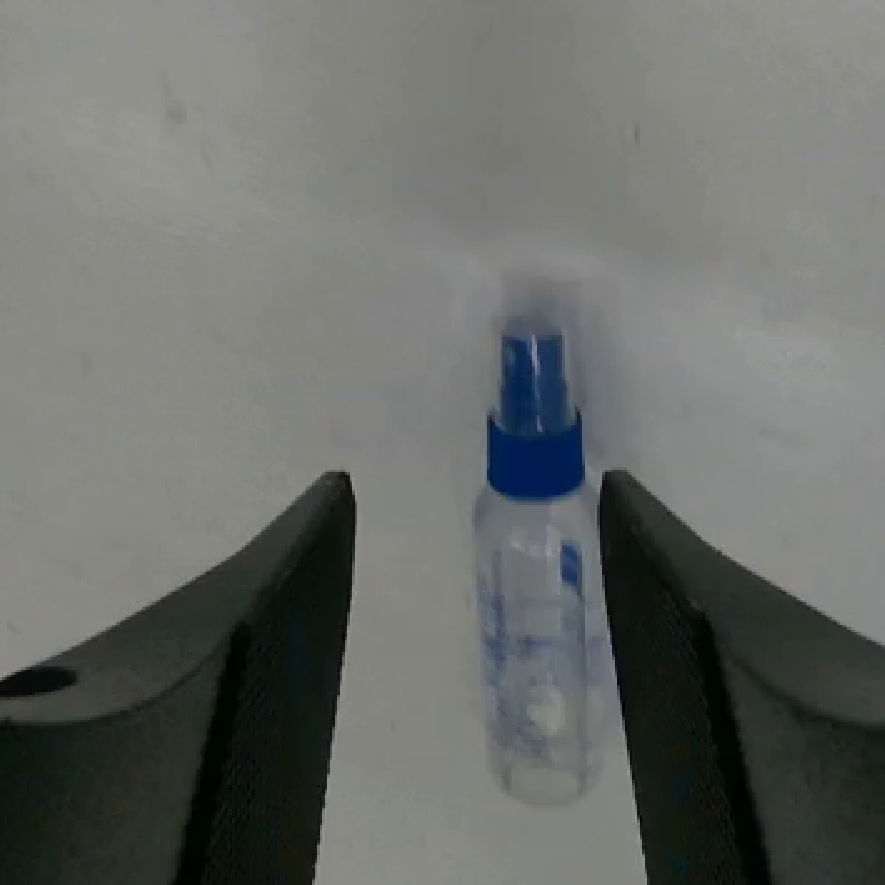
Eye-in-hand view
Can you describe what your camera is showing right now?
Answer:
I see a clear bottle with a blue top on a plain pale surface, with my two dark gripper fingers reaching in on either side.
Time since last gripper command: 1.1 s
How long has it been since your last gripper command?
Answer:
It has been 1.1 seconds since my last gripper command.
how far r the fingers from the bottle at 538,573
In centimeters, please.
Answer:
10.5
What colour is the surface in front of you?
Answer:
The surface is a pale greyish white.
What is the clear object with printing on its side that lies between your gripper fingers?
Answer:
A small spray bottle
